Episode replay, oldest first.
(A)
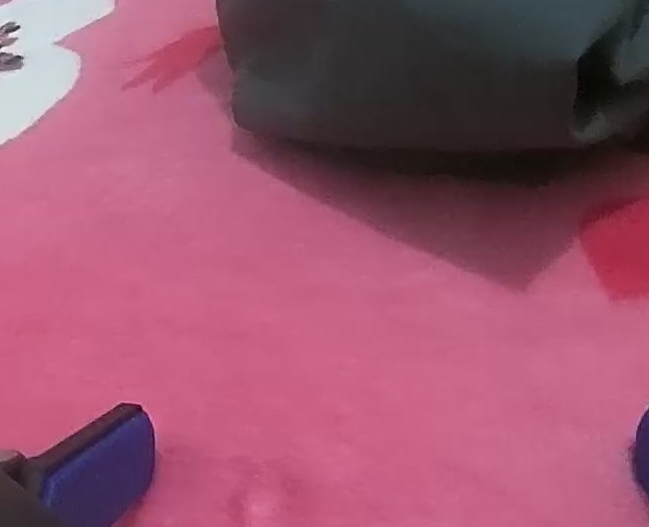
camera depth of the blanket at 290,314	0.192 metres
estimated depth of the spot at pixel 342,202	0.230 metres
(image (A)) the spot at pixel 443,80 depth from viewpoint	0.187 metres
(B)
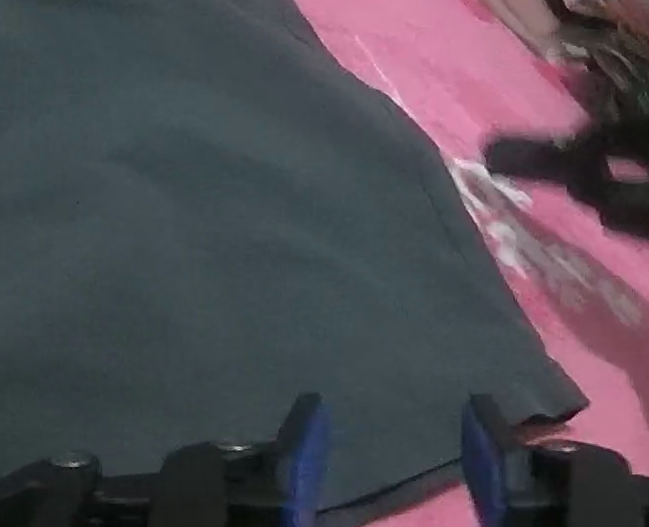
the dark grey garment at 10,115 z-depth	0.218 metres
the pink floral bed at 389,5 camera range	0.493 metres
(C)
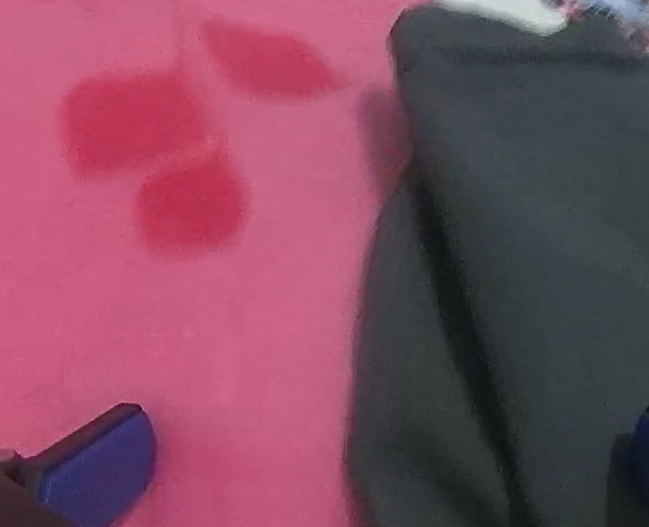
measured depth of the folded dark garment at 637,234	0.194 metres
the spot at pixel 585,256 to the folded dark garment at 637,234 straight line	0.028 metres
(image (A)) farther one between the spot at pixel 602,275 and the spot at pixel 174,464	The spot at pixel 602,275
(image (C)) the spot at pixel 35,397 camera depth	0.153 metres
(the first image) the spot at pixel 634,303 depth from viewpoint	0.180 metres
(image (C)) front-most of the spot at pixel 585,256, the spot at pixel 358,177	The spot at pixel 585,256
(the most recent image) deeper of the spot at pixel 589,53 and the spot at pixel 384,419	The spot at pixel 589,53
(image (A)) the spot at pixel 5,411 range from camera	0.172 metres
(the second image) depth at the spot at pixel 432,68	0.450 metres
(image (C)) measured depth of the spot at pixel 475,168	0.189 metres
